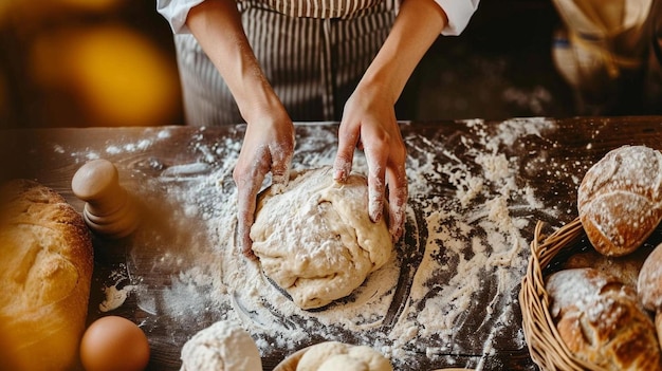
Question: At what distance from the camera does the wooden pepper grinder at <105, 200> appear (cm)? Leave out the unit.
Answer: 113.4

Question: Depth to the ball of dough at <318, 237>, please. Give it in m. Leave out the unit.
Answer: 1.078

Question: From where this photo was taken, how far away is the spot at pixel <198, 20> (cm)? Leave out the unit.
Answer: 120.8

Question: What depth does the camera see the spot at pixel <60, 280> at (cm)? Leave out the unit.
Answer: 104.6

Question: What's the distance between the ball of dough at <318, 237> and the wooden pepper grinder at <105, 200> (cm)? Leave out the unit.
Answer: 27.2

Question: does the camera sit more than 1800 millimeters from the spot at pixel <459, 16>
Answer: nope

